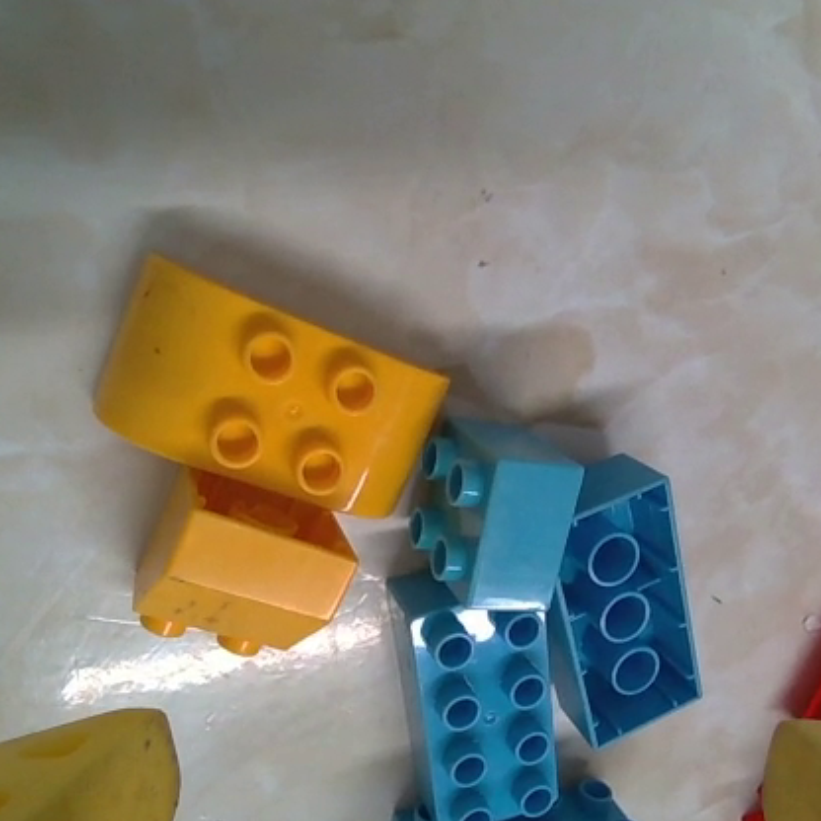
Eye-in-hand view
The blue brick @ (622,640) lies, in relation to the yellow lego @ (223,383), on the right side of it in the image.
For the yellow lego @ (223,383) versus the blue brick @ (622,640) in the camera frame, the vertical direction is up.
